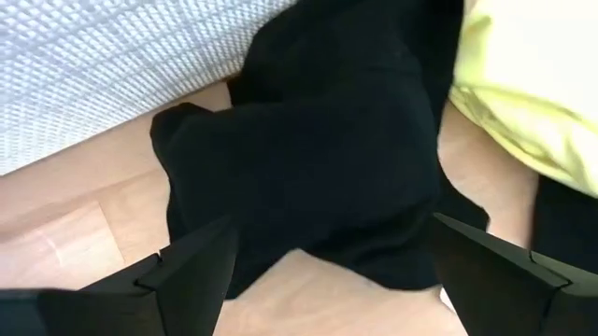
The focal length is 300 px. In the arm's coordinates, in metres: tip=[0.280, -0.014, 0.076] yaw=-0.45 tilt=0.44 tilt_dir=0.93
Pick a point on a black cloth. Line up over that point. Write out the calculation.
Black cloth: at (318, 160)
Going straight down, the gripper lands at: (313, 215)
Offset right in the image ≈ 0.002 m
Offset up in the image ≈ 0.029 m
Image right, in the arm's axes = (cos(yaw), sin(yaw)) = (cos(-0.45), sin(-0.45)) = (0.900, -0.435)
Image up, in the arm's axes = (-sin(yaw), cos(yaw)) = (0.435, 0.900)
Move = offset right · image right + offset up · image up = 0.002 · (0.900, -0.435) + 0.029 · (0.435, 0.900) = (0.014, 0.025) m
New position = tip + move = (0.280, -0.014) + (0.014, 0.025) = (0.294, 0.011) m
Length of the move = √(0.014² + 0.025²) = 0.029 m
Lined up before the move (within 0.02 m)? 0.029 ≥ 0.02, so no
